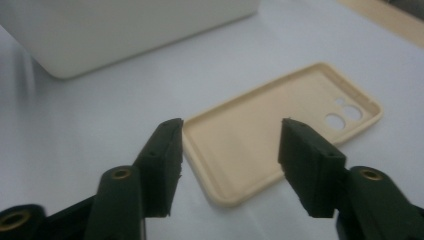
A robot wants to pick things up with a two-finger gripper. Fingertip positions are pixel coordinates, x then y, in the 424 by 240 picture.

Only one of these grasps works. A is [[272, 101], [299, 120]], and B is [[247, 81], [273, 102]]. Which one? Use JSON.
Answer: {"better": "B", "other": "misses"}

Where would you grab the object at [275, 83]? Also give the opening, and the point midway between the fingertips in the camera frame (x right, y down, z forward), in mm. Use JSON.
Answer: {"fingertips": [[278, 69], [299, 89]], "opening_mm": 32, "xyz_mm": [79, -42, 220]}

